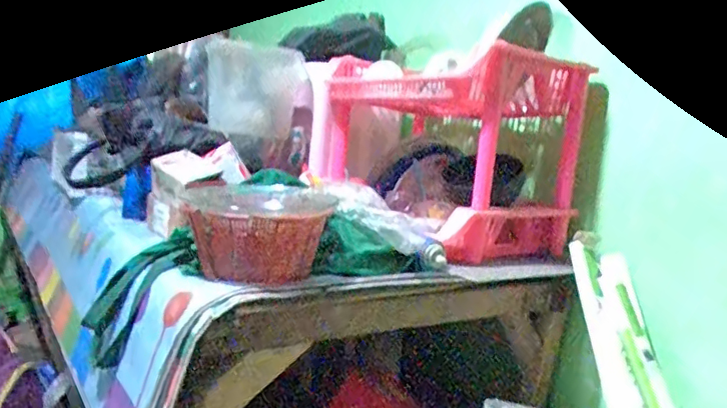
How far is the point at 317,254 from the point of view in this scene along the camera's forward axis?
0.779 meters

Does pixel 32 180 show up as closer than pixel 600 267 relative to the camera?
No

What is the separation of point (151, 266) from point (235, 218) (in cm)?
21.7

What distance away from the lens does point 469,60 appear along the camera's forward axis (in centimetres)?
84.8

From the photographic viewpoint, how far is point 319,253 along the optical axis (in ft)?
2.581

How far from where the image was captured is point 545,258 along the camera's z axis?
3.316 feet

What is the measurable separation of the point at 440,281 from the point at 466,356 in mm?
182

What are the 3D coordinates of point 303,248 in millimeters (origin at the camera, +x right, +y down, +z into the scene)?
(-79, 59, 736)

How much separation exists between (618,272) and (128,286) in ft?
2.551

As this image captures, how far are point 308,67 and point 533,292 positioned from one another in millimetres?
627

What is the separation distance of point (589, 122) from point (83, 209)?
1040mm

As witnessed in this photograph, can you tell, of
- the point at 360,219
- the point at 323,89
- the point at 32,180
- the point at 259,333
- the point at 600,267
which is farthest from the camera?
the point at 32,180

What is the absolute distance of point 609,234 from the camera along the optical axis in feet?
3.277

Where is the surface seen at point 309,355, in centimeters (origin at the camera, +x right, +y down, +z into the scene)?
(-7.1, 20.1, 73.9)

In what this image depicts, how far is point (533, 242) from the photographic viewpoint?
3.250 feet

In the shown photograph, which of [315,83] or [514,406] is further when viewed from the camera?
[315,83]

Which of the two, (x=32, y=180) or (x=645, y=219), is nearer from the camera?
(x=645, y=219)

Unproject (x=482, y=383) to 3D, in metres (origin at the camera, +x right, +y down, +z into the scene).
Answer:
(0.206, 0.313, 0.968)

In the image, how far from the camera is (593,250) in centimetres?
95.7

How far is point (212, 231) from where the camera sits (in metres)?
0.723

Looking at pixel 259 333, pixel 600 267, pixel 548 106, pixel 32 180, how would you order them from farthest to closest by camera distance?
pixel 32 180
pixel 548 106
pixel 600 267
pixel 259 333

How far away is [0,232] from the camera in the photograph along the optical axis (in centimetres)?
169.8

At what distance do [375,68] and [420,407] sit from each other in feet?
2.143
